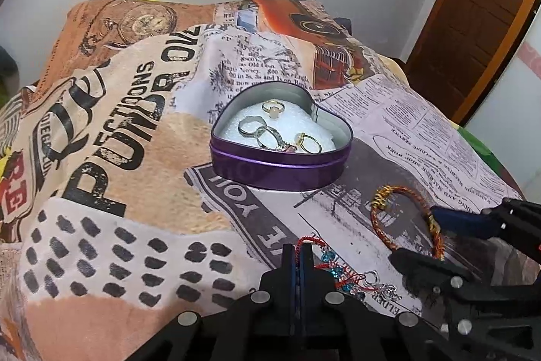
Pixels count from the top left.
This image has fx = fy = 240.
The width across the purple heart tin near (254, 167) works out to 9.5 cm.
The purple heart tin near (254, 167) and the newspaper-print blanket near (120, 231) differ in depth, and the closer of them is the newspaper-print blanket.
